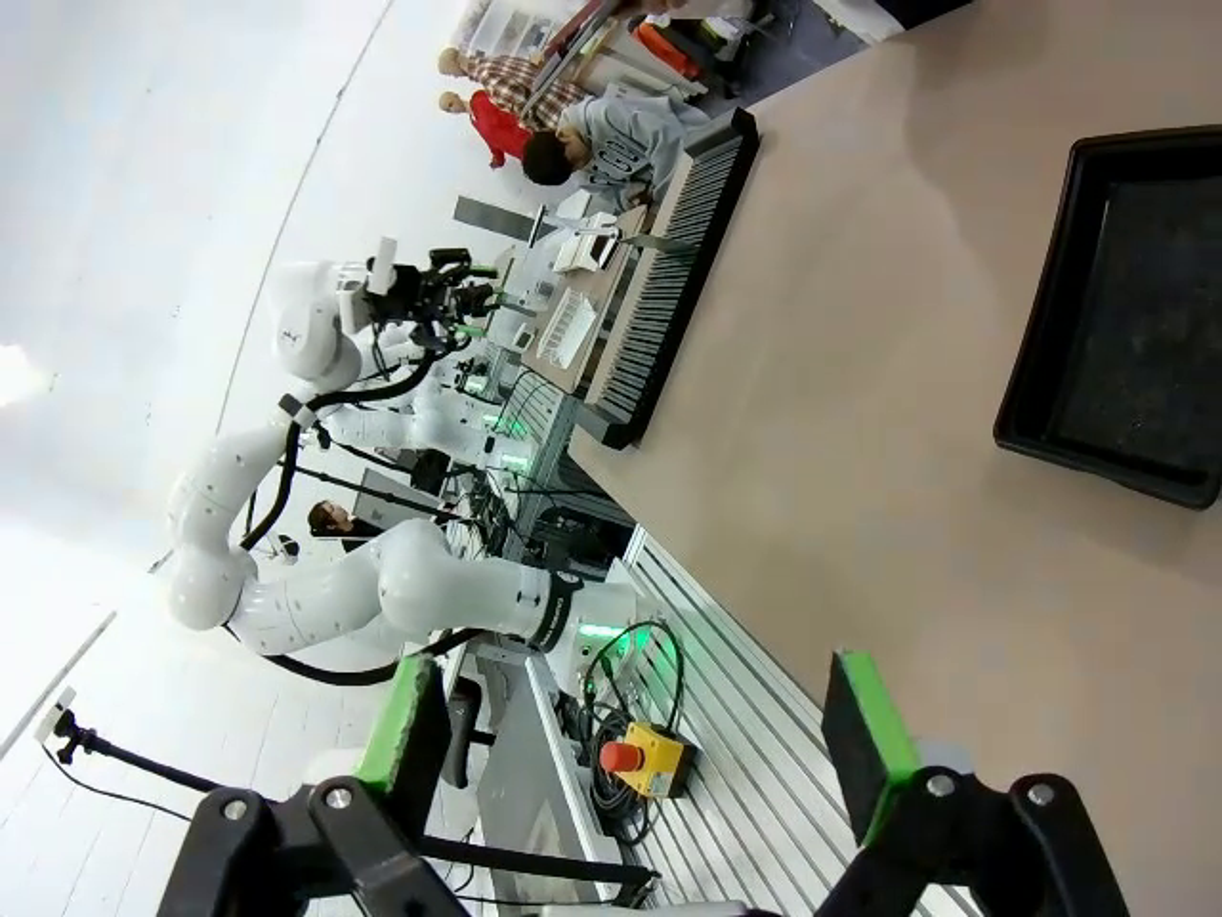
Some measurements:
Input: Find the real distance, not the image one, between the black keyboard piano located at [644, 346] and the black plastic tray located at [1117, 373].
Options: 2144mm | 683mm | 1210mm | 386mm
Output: 683mm
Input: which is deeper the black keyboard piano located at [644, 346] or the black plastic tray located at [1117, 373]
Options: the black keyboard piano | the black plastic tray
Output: the black keyboard piano
